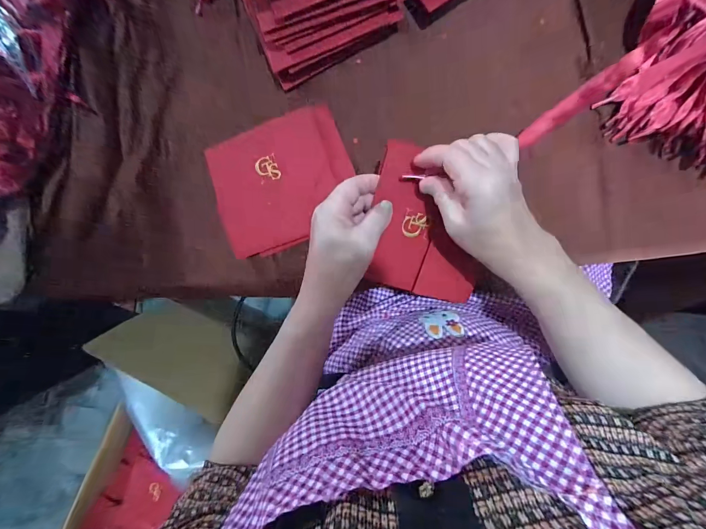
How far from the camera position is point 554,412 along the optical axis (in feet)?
0.630

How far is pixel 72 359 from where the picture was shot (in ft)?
3.227

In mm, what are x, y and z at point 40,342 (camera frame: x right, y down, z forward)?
(-805, 202, 846)

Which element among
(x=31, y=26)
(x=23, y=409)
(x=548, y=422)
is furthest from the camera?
(x=23, y=409)

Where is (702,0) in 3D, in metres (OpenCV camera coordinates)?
(0.337, -0.254, 0.315)

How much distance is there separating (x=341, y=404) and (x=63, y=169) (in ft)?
1.546

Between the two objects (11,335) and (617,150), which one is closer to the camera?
(617,150)

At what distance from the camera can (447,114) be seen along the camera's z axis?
38.3cm

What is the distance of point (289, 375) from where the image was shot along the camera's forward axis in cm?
30.3

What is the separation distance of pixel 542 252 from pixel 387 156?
0.160 meters

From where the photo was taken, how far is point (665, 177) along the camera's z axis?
1.108 ft

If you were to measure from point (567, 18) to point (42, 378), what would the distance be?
1406mm

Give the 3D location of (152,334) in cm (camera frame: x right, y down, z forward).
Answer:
(-42.4, 14.8, 69.3)

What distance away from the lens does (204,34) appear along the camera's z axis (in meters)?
0.429

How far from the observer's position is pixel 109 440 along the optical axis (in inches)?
28.00

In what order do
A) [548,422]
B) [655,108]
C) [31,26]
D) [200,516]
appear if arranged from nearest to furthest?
[548,422] < [200,516] < [655,108] < [31,26]

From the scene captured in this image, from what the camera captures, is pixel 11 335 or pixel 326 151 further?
pixel 11 335

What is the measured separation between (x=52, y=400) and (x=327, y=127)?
118.7 cm

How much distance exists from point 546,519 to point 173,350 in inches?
30.67

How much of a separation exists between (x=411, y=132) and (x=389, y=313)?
22.1 centimetres

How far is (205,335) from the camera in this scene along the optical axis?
2.675 feet

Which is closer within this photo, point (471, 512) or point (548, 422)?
point (471, 512)

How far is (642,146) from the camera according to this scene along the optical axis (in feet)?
1.101
